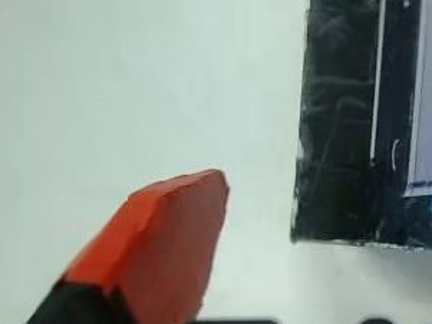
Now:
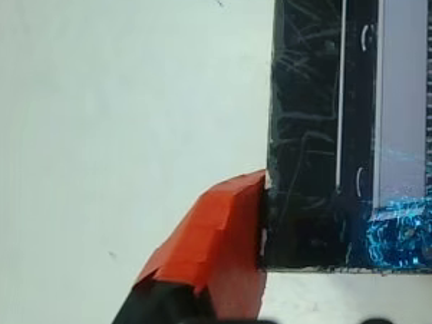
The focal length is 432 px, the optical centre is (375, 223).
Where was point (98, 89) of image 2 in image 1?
[101, 28]
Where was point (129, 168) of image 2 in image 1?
[137, 119]
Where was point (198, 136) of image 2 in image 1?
[215, 88]
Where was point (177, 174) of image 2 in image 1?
[190, 128]
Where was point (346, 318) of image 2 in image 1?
[372, 291]
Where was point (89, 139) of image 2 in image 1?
[91, 84]
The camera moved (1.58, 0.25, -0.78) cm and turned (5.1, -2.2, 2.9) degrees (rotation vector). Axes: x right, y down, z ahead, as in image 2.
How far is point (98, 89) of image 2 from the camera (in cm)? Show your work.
Match in image 1: (101, 28)
Lens distortion: small
With the camera's turn undone = (101, 28) rotated by (-5.1, 2.2, -2.9) degrees = (124, 89)
Shift in x = 124 - 98 = 26 px
Pixels from centre = 124 - 375 = -251 px
Depth = (focal length × move right - pixels from centre × move ahead) / shift = (432 × 1.58 - (-251) × (-0.78)) / 26 = (682.56 - 195.78) / 26 = 486.78 / 26 = 18.7 cm
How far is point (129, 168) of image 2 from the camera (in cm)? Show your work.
Match in image 1: (137, 119)
Lens distortion: small
With the camera's turn undone = (137, 119) rotated by (-5.1, 2.2, -2.9) degrees = (158, 172)
Shift in x = 158 - 129 = 29 px
Pixels from centre = 158 - 375 = -217 px
Depth = (focal length × move right - pixels from centre × move ahead) / shift = (432 × 1.58 - (-217) × (-0.78)) / 29 = (682.56 - 169.26) / 29 = 513.3 / 29 = 17.7 cm
